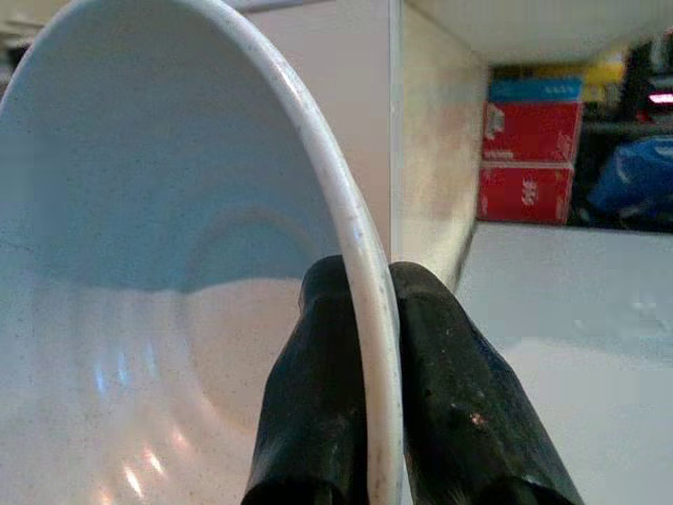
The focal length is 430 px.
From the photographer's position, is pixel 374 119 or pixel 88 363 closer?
pixel 88 363

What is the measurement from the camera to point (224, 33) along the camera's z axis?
0.07m

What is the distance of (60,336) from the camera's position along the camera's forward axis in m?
0.14

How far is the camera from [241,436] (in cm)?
13.4

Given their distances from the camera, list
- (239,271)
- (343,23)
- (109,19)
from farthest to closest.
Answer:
(343,23) → (239,271) → (109,19)

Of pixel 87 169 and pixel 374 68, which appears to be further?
pixel 374 68

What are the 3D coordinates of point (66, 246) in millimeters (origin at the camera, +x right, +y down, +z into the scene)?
(-90, 0, 141)

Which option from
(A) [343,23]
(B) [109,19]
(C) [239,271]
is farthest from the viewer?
(A) [343,23]

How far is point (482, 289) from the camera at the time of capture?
1.829 ft

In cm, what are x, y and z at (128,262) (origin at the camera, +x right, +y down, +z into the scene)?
(-7.0, 0.5, 14.3)

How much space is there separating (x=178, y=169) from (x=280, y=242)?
3.8cm

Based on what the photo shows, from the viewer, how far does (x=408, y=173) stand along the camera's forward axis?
0.28 m

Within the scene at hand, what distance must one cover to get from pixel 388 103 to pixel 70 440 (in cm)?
21.1

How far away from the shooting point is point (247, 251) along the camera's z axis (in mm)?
127

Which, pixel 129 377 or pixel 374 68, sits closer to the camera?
pixel 129 377

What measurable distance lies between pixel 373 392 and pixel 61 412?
0.13m

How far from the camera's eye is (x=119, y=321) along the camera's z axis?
146mm

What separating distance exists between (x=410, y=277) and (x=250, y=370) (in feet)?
0.25

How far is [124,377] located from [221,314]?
4.3 centimetres

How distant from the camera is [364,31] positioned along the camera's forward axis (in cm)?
23.4

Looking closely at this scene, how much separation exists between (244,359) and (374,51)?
183 mm

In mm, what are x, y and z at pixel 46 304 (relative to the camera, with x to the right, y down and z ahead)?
(-98, 19, 143)

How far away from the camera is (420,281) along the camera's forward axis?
0.245ft
